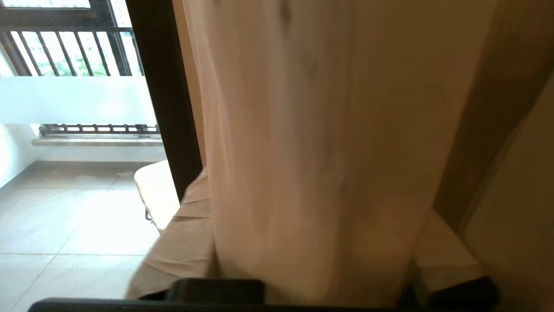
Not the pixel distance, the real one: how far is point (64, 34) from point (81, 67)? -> approx 0.22 metres
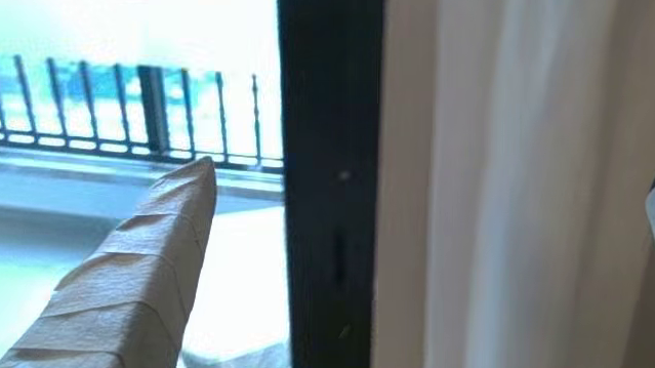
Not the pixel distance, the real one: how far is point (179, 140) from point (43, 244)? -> approx 0.61 metres
